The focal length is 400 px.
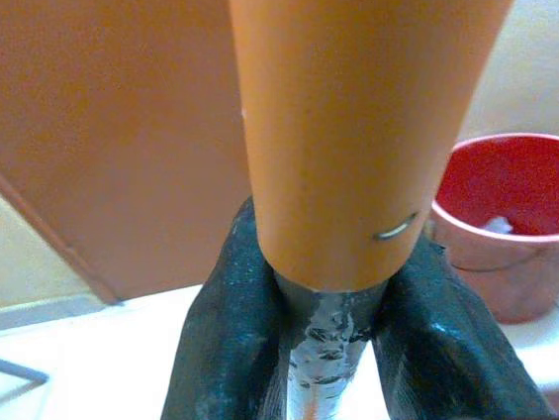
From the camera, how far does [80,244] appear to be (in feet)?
3.222

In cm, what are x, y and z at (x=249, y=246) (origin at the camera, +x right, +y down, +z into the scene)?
(-0.5, 0.6, 7.0)

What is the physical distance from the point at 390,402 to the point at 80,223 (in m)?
0.986

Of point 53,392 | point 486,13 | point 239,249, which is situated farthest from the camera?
point 53,392

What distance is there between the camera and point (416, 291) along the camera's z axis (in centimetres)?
6.4

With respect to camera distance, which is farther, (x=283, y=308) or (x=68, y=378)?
(x=68, y=378)

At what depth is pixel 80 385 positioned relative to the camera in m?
0.910

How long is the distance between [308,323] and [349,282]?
0.014m

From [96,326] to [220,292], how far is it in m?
1.072

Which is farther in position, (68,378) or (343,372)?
(68,378)

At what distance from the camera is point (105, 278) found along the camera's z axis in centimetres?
108.4

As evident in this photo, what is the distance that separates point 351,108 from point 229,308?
0.034 metres

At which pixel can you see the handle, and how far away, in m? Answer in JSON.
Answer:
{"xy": [358, 112], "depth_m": 0.050}

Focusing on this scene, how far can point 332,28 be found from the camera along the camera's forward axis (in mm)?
44

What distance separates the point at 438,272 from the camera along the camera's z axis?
0.217ft

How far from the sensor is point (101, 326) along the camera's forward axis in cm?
99.7

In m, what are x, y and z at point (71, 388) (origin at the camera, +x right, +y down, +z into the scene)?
(-0.464, 0.399, 0.909)

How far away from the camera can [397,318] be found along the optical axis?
0.064 m
